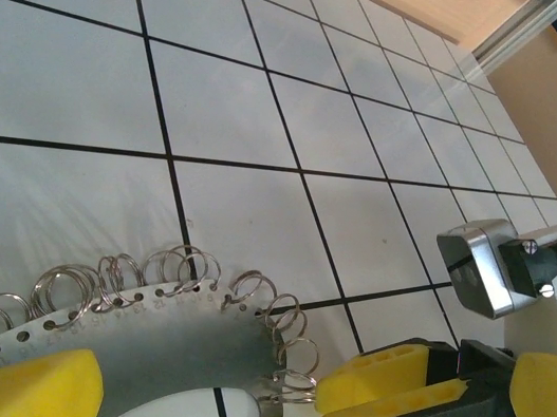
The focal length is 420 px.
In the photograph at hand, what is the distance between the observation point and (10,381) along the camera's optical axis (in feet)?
0.252

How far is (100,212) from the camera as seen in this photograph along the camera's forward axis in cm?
21.2

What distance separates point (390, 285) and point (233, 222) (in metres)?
0.128

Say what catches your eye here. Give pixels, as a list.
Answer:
- keyring (188, 285)

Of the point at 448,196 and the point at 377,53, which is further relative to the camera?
the point at 377,53

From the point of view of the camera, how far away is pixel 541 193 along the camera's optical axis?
0.572 m

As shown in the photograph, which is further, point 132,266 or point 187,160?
point 187,160

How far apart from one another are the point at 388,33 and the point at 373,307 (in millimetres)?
406

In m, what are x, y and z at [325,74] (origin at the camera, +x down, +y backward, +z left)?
(-0.128, -0.400, -0.045)

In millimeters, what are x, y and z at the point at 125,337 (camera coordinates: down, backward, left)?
(57, -188, 68)

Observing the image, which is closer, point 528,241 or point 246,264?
point 528,241

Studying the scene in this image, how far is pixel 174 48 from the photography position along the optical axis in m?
0.303

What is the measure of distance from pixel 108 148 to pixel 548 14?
2.503 feet

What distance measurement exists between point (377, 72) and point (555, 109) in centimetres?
41.3

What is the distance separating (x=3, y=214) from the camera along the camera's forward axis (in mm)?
188

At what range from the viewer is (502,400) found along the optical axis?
0.490ft

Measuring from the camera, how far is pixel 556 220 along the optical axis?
0.552 metres

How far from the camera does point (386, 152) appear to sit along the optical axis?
0.391 m
